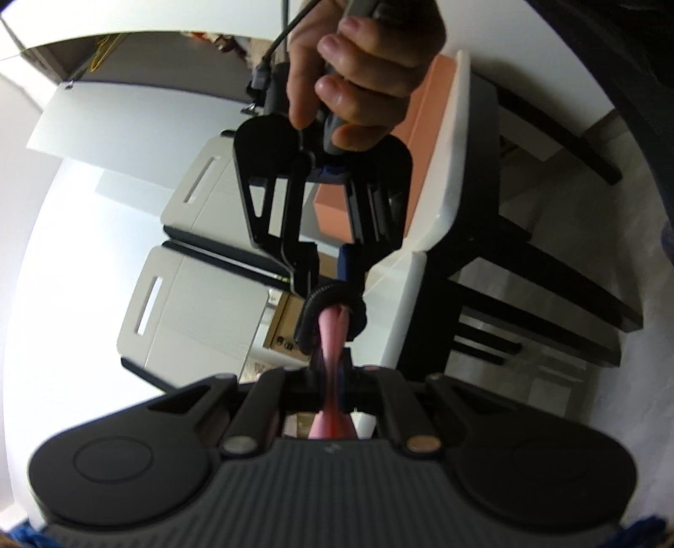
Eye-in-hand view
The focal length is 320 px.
Query: How far away from the viewer does the point at (x=89, y=315) sit, in centimeters? Digits only.
Result: 150.6
Query: I want to know how far the salmon-orange box at (x=430, y=127) is from the camera. I need it in centimeters. Digits only.
Result: 37.7
Query: What depth would a depth sensor at the camera report for the point at (x=430, y=315), in centimeters? Digits only.
Result: 30.2
Query: I'm trying to figure out how much farther back the point at (x=108, y=319) is than the point at (x=495, y=220). Any idea, in centimeters? Digits only.
Result: 121.8
Query: Let me know the depth of the point at (x=196, y=319). I need it in centimeters. Digits only.
Result: 65.7
Query: Could you work out the distance between the salmon-orange box at (x=430, y=127) and the point at (x=89, y=315), in centimeters? Digits only.
Result: 207.3
